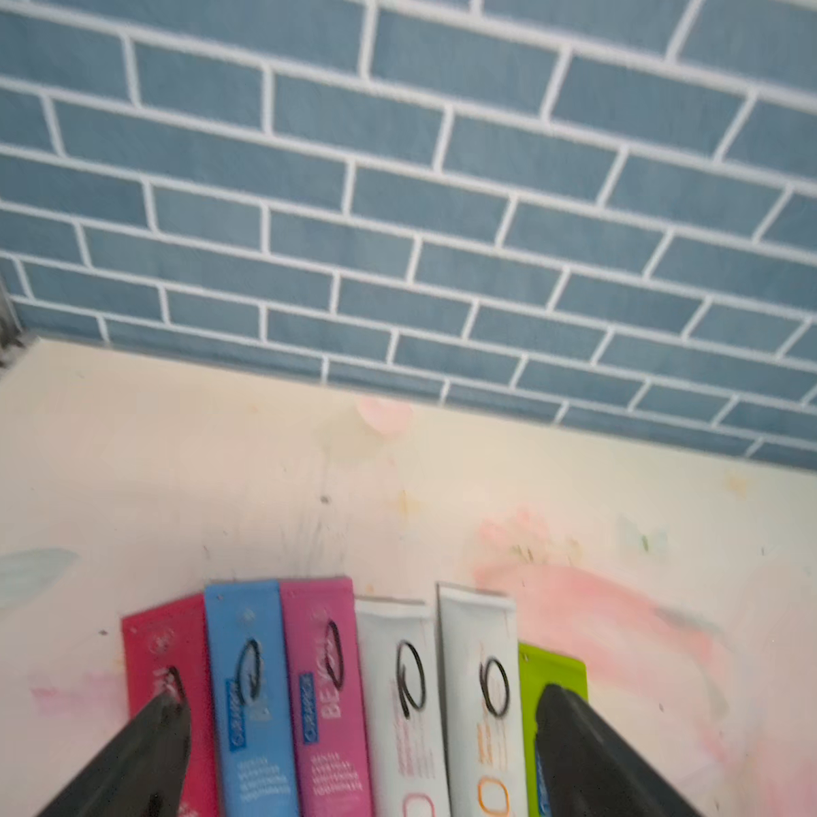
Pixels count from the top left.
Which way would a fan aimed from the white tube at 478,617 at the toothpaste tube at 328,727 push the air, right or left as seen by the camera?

left

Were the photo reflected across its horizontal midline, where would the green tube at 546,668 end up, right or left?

right

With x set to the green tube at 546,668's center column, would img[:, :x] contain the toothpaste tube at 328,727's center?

yes

